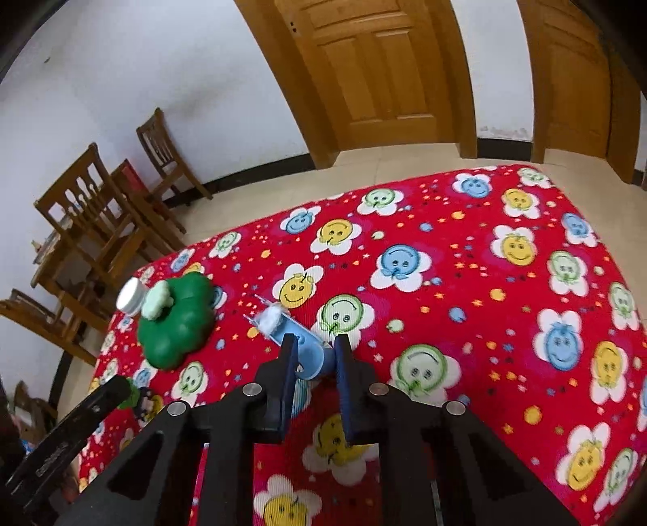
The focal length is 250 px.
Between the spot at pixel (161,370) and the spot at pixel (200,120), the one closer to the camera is the spot at pixel (161,370).
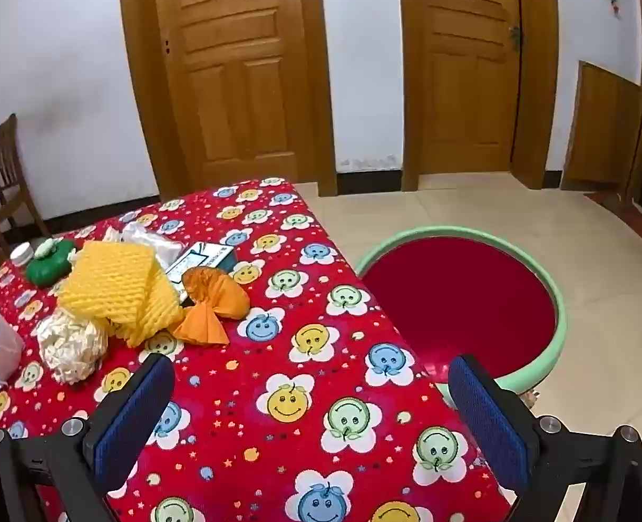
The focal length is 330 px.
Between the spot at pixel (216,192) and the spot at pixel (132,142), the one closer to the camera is the spot at pixel (216,192).
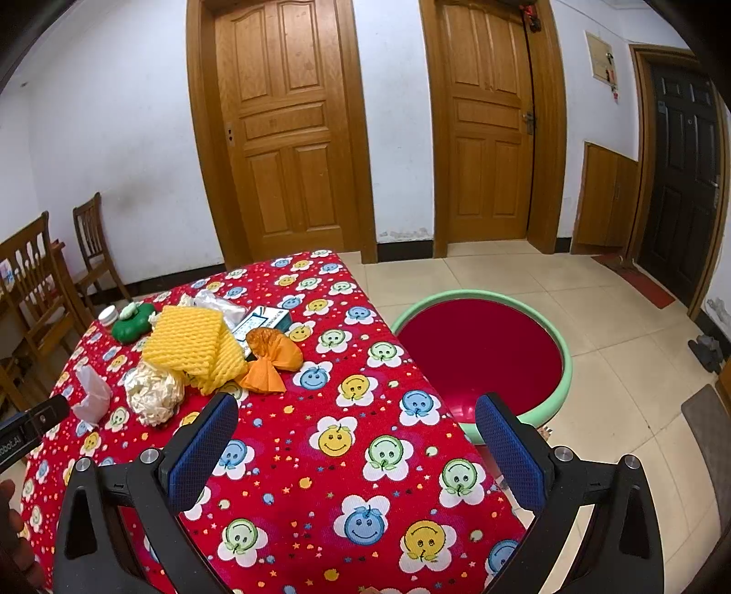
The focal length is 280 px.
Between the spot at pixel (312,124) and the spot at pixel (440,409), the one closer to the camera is the spot at pixel (440,409).
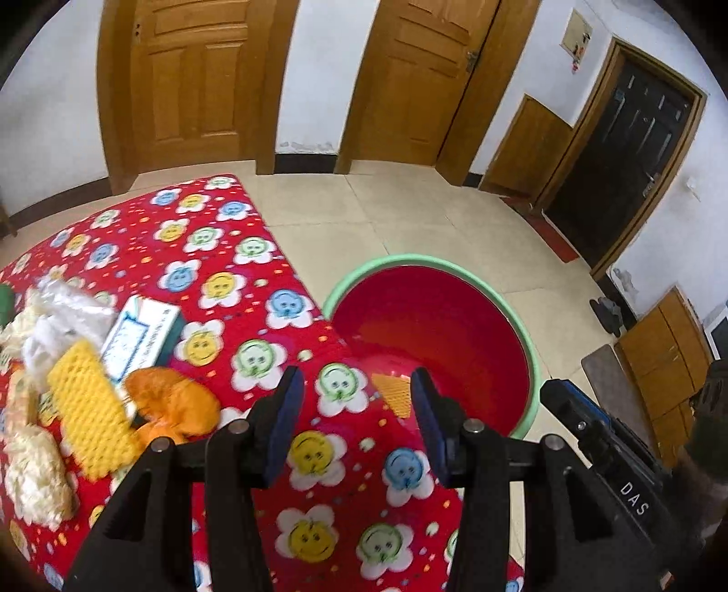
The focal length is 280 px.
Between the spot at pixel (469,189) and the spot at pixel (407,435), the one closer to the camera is the spot at pixel (407,435).
